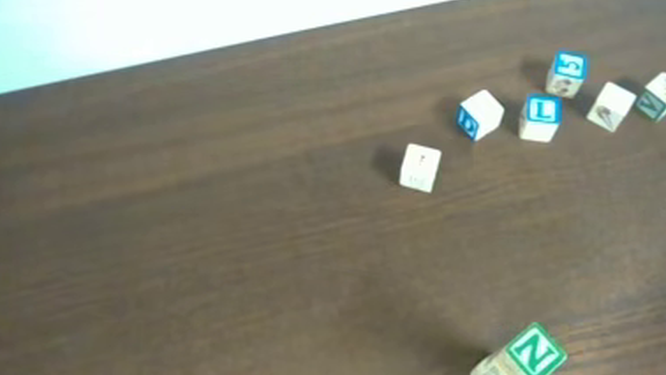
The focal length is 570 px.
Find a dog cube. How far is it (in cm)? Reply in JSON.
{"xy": [481, 110], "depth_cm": 54.3}
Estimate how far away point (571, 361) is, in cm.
48.3
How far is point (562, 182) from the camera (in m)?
0.55
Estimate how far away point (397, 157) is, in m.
0.56
